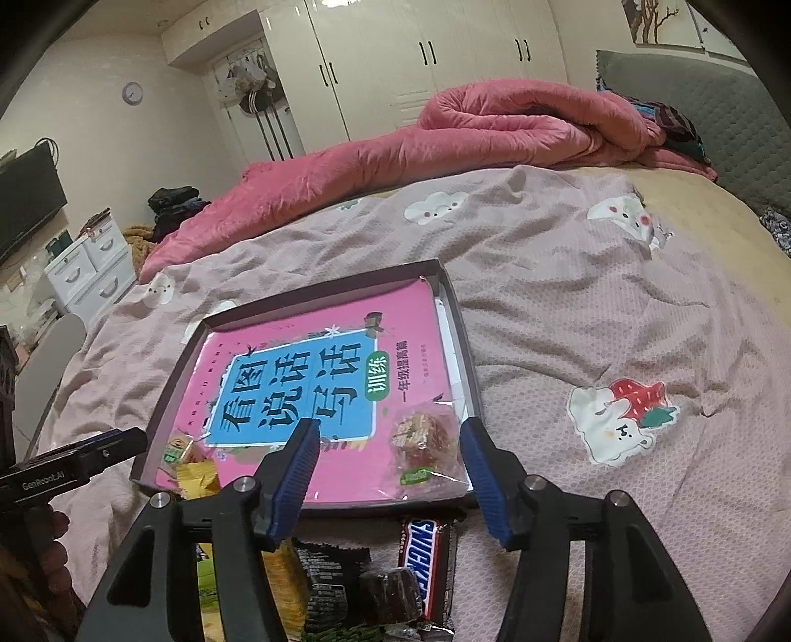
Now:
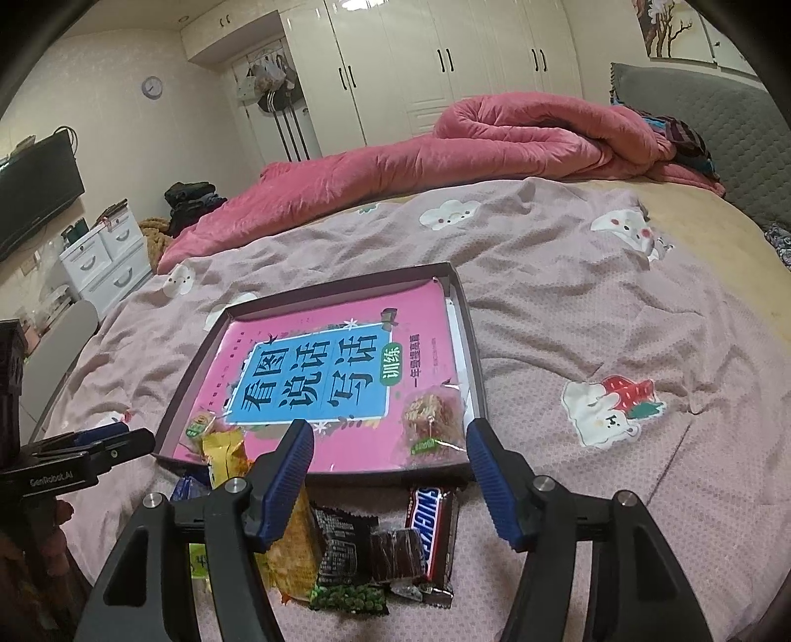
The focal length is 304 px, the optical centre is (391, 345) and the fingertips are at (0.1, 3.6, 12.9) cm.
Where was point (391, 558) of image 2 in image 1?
[383, 604]
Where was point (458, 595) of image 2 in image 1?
[459, 633]
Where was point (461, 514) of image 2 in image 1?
[460, 546]
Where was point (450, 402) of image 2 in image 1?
[443, 422]
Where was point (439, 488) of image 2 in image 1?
[435, 521]
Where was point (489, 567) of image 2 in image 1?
[493, 602]
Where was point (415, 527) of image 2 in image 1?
[409, 565]
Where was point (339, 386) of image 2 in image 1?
[322, 403]
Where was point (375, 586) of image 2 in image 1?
[369, 628]
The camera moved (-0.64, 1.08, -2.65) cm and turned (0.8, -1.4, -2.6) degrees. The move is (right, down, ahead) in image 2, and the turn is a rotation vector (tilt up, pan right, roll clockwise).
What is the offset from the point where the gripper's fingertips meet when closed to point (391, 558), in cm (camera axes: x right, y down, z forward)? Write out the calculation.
Same point in image 1: (383, 604)
Lens distortion: too large to triangulate
Depth ≈ 12.6 cm
Right of the camera ≈ 0.0 cm
Down from the camera ≈ 10.8 cm
Offset = (right, down, depth) − fingertips = (0.0, 10.8, 12.6) − (0.1, 3.6, 12.9) = (-0.1, 7.2, -0.3) cm
Is that point where the fingertips would close? no
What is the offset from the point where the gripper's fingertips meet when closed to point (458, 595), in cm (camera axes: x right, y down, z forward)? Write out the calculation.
Same point in image 1: (459, 633)
Lens distortion: too large to triangulate
Depth ≈ 12.3 cm
Right of the camera ≈ 3.7 cm
Down from the camera ≈ 13.9 cm
Offset = (right, down, depth) − fingertips = (3.7, 13.9, 12.3) − (0.1, 3.6, 12.9) = (3.6, 10.3, -0.6) cm
Is that point where the fingertips would close? no
